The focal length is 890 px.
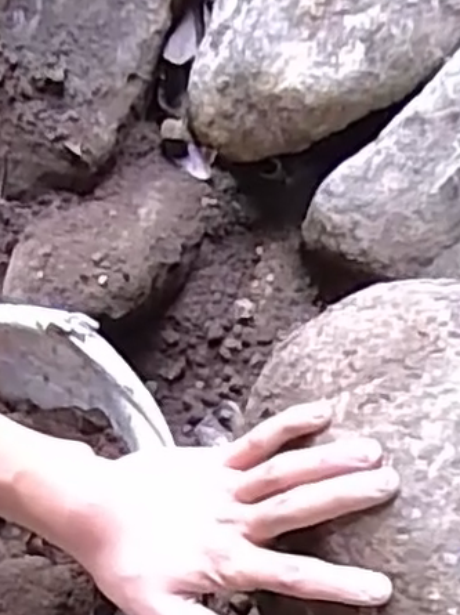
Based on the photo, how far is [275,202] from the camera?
2.279 feet

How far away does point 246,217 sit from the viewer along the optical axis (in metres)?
0.705

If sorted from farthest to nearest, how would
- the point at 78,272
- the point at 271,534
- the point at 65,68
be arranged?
the point at 65,68 → the point at 78,272 → the point at 271,534

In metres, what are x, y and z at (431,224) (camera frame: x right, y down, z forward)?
(0.122, -0.050, 0.572)

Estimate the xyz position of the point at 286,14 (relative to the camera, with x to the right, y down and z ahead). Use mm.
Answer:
(36, -196, 628)

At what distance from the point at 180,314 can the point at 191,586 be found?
0.872 ft

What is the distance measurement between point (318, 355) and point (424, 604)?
134mm

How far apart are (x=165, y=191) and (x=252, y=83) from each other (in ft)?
0.322

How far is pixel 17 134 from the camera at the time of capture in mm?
633

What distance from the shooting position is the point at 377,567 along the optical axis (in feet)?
1.287

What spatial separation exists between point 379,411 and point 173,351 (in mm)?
272

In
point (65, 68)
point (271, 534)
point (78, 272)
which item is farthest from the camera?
point (65, 68)

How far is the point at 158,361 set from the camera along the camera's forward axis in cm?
66.6

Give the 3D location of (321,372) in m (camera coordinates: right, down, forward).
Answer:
(0.045, 0.033, 0.453)

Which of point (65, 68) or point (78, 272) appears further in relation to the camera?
point (65, 68)

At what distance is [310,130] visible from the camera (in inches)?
24.92

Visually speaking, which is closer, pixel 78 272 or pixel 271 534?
pixel 271 534

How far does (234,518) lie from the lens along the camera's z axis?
0.442 m

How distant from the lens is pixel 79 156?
0.634m

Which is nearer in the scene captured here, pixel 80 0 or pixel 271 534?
pixel 271 534

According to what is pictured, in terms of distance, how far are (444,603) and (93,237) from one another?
338 millimetres

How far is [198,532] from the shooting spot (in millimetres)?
443

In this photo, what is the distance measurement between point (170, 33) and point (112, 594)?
0.427m
